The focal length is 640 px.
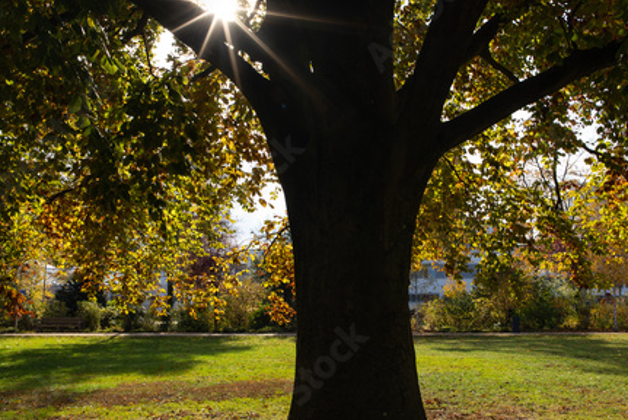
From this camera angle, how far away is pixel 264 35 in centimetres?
563

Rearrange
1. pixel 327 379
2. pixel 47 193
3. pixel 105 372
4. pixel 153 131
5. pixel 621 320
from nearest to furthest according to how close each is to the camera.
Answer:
pixel 327 379, pixel 153 131, pixel 47 193, pixel 105 372, pixel 621 320

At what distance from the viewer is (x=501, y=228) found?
10950 millimetres

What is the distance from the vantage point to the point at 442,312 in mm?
31741

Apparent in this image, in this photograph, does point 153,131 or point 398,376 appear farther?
point 153,131

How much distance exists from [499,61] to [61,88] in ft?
20.6

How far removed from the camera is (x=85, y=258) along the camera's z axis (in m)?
13.3

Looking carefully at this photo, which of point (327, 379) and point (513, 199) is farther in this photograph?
point (513, 199)

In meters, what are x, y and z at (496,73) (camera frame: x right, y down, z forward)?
(2.97, -2.20, 10.17)

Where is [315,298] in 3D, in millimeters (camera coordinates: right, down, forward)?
(25, 715, 5144)

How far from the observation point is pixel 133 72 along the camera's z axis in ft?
26.3

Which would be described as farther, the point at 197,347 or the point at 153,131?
the point at 197,347

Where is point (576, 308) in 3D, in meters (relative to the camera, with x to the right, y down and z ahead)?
(13.19, 4.93, 31.03)

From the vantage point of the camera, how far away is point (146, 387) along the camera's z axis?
12567mm

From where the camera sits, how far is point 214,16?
18.5 feet

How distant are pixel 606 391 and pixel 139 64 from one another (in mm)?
10189

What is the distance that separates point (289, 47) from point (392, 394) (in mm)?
3019

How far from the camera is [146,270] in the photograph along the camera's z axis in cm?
1555

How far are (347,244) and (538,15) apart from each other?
4.01m

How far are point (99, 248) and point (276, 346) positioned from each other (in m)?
10.5

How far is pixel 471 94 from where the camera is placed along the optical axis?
35.0 feet

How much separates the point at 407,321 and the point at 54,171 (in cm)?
686

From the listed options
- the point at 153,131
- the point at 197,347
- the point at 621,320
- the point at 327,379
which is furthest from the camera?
the point at 621,320
